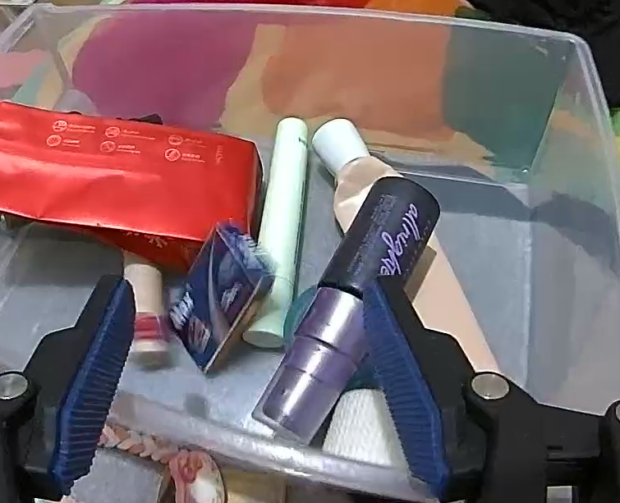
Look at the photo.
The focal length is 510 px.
viewer distance to the spot at pixel x=341, y=476: 9.5 centimeters.
farther object (the spot at pixel x=258, y=363 | the spot at pixel x=162, y=426): The spot at pixel x=258, y=363.
the spot at pixel x=506, y=2 farther than the spot at pixel x=400, y=370 by: 30.8 centimeters.
the spot at pixel x=386, y=312 depth from viewpoint: 10.6 centimeters.
